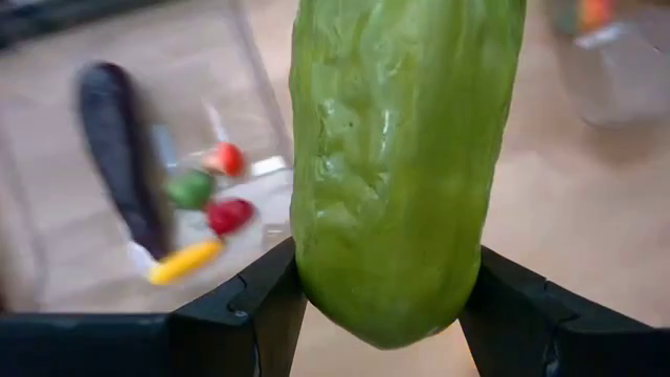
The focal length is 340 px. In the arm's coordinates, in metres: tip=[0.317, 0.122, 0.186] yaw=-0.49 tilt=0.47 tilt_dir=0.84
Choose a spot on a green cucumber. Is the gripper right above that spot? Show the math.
Green cucumber: pixel (403, 157)
Going straight down, the gripper lands at: (369, 251)
Offset right in the image: about -0.003 m
Offset up in the image: about 0.020 m
Image right, in the arm's axes = (cos(yaw), sin(yaw)) = (cos(-0.49), sin(-0.49)) = (0.882, -0.471)
Image up, in the arm's axes = (-sin(yaw), cos(yaw)) = (0.471, 0.882)
Move = offset right * image right + offset up * image up = -0.003 * (0.882, -0.471) + 0.020 * (0.471, 0.882) = (0.007, 0.019) m
Target = tip + move = (0.317, 0.122) + (0.007, 0.019) = (0.324, 0.141) m
Distance to move = sqrt(0.007^2 + 0.019^2) = 0.02025 m
Lined up (within 0.02 m)? 0.02025 >= 0.02, so no
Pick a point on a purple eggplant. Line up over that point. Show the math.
Purple eggplant: pixel (116, 152)
Going straight down, the gripper lands at: (369, 251)
Offset right in the image: about -0.164 m
Offset up in the image: about 0.067 m
Image right, in the arm's axes = (cos(yaw), sin(yaw)) = (cos(-0.49), sin(-0.49)) = (0.882, -0.471)
Image up, in the arm's axes = (-sin(yaw), cos(yaw)) = (0.471, 0.882)
Move = offset right * image right + offset up * image up = -0.164 * (0.882, -0.471) + 0.067 * (0.471, 0.882) = (-0.113, 0.136) m
Target = tip + move = (0.317, 0.122) + (-0.113, 0.136) = (0.204, 0.258) m
Distance to move = sqrt((-0.113)^2 + 0.136^2) = 0.177 m
Lined up to begin with (within 0.02 m)? 0.177 >= 0.02, so no
